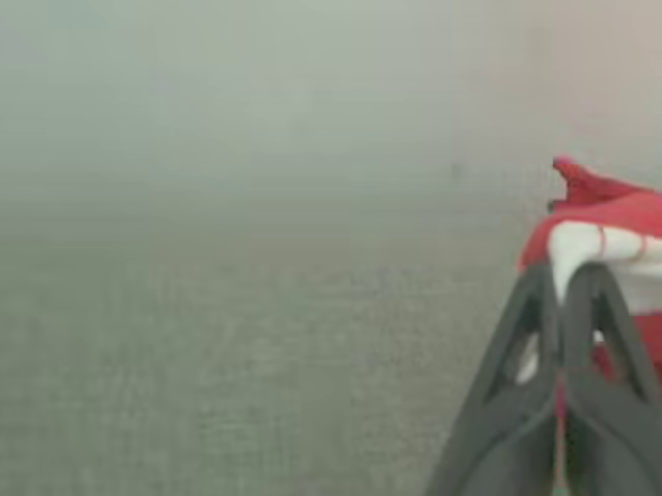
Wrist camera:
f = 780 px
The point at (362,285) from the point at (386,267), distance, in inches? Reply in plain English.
The direct distance between the point at (362,285) and the point at (386,267) works out to 0.5 in.
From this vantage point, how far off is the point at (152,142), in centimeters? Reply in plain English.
From the viewpoint of this photo, the point at (152,142) is 38.6 cm away.
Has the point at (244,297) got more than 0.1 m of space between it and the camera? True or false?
True.
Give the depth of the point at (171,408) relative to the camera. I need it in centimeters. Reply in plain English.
The z-distance from the camera to the point at (171,408) is 20.9 cm.
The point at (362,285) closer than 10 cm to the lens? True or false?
False.
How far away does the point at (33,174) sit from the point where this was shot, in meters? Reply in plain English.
In camera coordinates, the point at (33,174) has a depth of 0.391 m.
